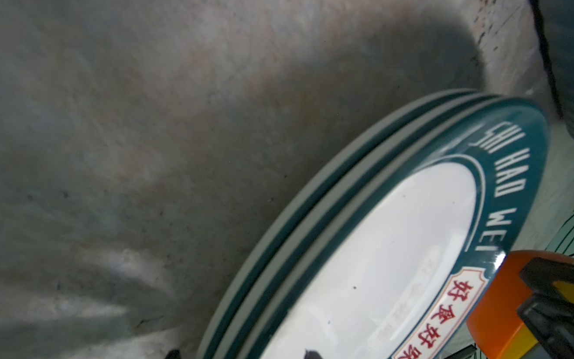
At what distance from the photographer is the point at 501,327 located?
27.6cm

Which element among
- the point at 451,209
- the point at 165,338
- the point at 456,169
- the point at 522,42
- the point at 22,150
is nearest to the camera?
the point at 22,150

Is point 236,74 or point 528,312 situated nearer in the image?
point 236,74

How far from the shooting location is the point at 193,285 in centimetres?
9.7

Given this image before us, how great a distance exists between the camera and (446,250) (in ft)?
0.598

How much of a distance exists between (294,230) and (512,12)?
15.5cm

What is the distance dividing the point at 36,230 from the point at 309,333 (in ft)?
0.365

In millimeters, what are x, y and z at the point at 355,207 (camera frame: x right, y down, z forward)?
(15, 6, 71)

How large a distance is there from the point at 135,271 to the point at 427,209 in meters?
0.125

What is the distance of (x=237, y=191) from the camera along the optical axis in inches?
3.69

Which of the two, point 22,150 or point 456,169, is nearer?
point 22,150

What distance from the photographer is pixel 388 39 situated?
0.363 feet

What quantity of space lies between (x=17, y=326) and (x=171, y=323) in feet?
0.149

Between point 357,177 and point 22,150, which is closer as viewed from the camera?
point 22,150

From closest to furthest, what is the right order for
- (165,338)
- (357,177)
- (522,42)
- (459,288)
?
(357,177), (165,338), (522,42), (459,288)

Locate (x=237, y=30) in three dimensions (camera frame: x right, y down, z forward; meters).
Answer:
(-0.013, -0.034, 0.074)

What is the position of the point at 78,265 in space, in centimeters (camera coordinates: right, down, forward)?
(-5.5, 2.1, 6.9)

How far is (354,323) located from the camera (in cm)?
16.2

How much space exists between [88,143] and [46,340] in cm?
5.5

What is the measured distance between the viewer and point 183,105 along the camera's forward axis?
7.2cm

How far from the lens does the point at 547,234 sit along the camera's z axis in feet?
1.787

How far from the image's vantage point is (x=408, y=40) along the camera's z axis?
118 millimetres

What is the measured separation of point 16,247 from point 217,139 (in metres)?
0.054
